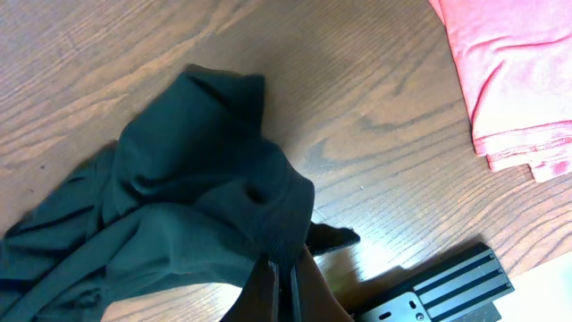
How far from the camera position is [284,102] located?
36.1 cm

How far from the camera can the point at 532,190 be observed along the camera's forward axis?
1.133 ft

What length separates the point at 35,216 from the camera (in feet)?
1.253

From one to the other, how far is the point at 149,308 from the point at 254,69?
35.6 centimetres

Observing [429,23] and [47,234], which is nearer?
[429,23]

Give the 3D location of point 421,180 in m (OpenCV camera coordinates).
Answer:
(0.170, 0.025, 0.355)

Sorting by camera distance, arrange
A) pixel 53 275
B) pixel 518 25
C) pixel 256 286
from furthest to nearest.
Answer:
pixel 53 275, pixel 518 25, pixel 256 286

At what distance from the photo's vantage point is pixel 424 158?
352mm

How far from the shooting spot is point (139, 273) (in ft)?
1.187

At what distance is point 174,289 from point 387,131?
0.351 metres

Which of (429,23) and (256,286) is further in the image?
(429,23)

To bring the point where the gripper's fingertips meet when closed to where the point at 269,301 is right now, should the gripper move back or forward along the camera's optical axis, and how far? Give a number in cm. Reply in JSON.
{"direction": "back", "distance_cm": 3.3}

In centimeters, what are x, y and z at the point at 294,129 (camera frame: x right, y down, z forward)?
(1.4, -3.8, 36.3)

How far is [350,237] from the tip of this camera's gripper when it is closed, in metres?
0.295

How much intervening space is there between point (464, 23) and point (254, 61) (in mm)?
247

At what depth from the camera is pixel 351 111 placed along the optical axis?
1.163 ft

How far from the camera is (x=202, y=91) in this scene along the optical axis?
0.350 metres

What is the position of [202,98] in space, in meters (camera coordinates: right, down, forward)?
(-0.098, -0.073, 0.350)

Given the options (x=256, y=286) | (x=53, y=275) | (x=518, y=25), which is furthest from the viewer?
(x=53, y=275)

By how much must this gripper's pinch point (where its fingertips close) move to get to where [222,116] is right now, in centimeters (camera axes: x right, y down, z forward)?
(-7.4, -8.7, 25.7)

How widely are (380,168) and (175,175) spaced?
0.252m

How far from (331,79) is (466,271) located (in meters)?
0.281

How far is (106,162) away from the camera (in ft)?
1.226

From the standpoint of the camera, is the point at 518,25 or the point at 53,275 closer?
the point at 518,25

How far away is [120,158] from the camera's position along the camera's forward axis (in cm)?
36.4

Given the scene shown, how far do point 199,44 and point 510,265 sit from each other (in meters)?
0.475

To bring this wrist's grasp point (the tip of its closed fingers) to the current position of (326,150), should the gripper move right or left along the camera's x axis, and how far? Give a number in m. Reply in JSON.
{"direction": "right", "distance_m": 0.054}
